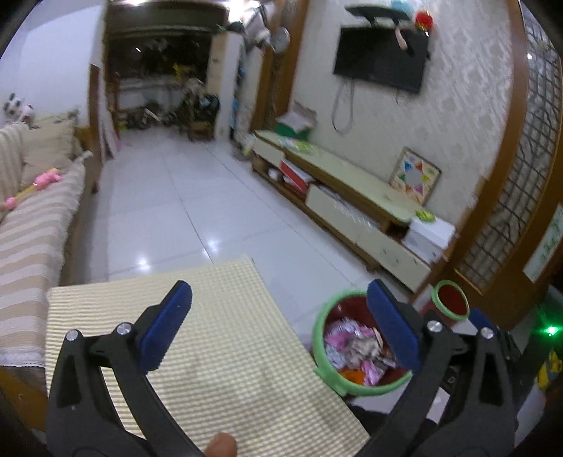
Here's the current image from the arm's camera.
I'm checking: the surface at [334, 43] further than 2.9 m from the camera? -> nope
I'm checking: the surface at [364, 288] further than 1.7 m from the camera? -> nope
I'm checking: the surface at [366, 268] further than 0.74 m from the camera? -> yep
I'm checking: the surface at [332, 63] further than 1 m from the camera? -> yep
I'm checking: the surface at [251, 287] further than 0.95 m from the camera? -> nope
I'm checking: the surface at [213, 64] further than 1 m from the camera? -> yep
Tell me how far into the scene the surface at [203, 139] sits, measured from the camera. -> 2.89 m
